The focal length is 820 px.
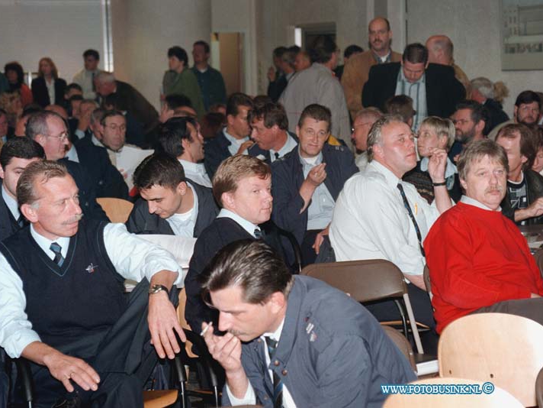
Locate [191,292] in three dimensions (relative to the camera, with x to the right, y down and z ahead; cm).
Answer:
(-32, 35, 327)

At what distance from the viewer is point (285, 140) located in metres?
6.34

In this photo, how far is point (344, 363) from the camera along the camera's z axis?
83.3 inches

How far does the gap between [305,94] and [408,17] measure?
3.04 m

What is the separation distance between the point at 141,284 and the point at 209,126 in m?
5.93

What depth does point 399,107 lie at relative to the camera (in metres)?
6.41

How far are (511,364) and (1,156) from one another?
107 inches

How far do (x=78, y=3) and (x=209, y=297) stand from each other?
41.8ft

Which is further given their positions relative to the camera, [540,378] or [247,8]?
[247,8]

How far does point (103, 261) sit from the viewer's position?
3.17 metres

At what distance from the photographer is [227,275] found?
2178 mm

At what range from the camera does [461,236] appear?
140 inches

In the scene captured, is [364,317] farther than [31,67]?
No

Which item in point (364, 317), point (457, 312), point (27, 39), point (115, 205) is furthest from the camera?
point (27, 39)

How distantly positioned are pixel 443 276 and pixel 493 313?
0.90 meters

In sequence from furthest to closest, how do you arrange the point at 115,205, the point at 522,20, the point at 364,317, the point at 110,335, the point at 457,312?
the point at 522,20, the point at 115,205, the point at 457,312, the point at 110,335, the point at 364,317

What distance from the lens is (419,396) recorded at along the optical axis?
80.3 inches

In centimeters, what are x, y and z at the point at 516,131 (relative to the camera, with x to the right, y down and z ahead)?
(152, -45, 511)

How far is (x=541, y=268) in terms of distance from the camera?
3890 millimetres

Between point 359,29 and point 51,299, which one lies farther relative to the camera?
point 359,29

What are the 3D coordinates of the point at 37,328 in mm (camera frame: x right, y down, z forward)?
(-881, 470, 3082)

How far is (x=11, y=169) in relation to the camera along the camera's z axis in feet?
13.5

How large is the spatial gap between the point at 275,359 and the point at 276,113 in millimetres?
4077
